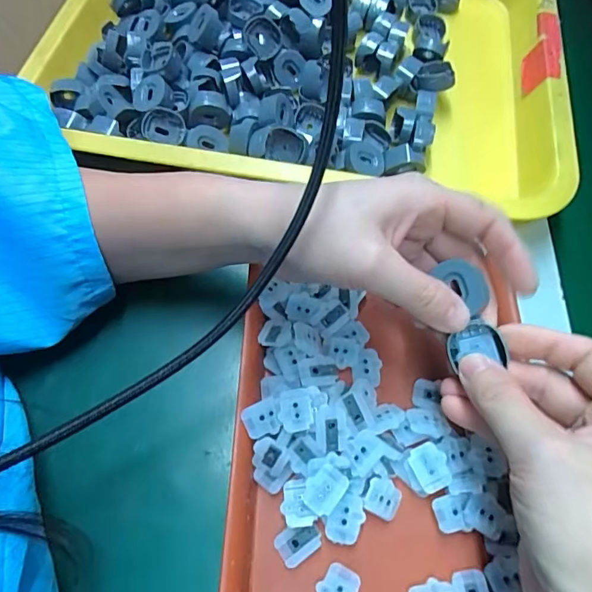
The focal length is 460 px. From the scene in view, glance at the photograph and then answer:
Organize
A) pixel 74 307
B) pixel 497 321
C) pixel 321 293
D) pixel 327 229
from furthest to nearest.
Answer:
pixel 321 293 > pixel 74 307 > pixel 497 321 > pixel 327 229

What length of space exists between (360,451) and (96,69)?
31.7cm

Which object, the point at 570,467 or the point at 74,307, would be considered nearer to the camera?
the point at 570,467

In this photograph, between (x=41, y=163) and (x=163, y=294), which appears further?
(x=163, y=294)

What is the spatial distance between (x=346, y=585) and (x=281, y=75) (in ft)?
1.09

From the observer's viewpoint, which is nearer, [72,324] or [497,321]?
[497,321]

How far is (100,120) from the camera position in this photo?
0.32m

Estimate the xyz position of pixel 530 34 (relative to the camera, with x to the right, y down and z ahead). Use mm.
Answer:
(190, -213, 371)

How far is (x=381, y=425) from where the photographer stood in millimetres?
245

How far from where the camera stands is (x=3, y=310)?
0.24m

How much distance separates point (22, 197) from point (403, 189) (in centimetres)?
18.5

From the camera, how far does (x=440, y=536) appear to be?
233 mm

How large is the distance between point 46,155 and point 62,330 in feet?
0.31

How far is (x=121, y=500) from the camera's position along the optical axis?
0.791 feet

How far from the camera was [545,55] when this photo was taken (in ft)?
1.14

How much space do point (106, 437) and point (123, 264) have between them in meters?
0.09

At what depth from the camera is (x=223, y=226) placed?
0.22 m

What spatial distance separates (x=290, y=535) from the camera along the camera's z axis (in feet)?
0.75

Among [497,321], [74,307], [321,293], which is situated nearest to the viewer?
[497,321]

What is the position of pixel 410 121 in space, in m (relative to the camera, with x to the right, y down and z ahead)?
(0.080, -0.122, 0.321)

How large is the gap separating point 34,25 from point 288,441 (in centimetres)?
44.0

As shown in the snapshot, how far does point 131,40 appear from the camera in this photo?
346mm

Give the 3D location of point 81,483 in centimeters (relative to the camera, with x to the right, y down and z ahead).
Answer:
(-11.0, 9.6, 24.1)
